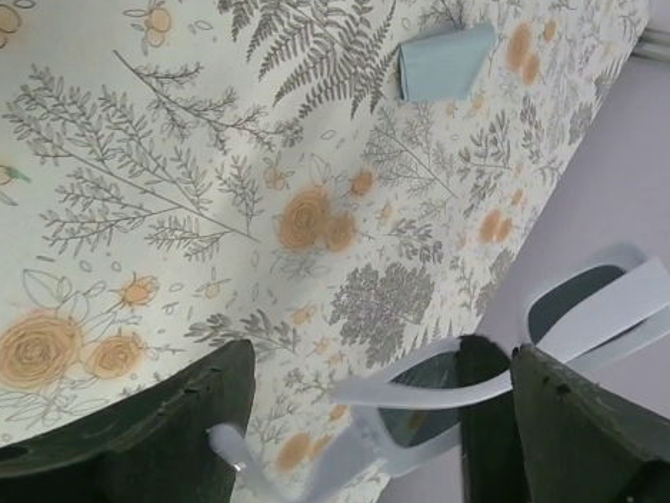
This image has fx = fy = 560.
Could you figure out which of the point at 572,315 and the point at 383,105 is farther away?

the point at 383,105

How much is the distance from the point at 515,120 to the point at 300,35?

roughly 11.5 inches

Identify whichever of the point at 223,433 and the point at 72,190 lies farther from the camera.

the point at 72,190

